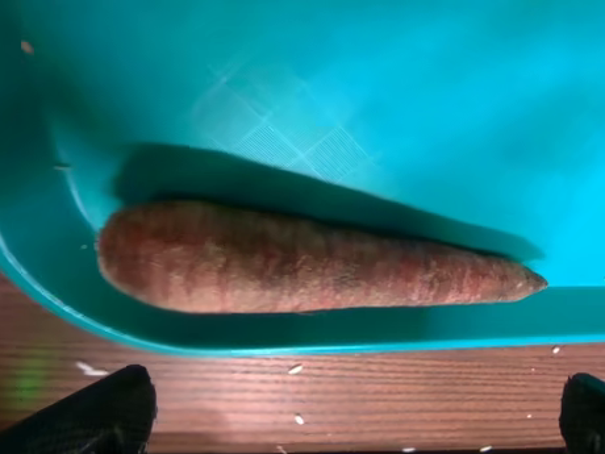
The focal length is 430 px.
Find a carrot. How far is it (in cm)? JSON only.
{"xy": [201, 257], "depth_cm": 9.6}
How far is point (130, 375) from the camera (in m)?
0.087
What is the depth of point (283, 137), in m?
0.104
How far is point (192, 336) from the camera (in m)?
0.125
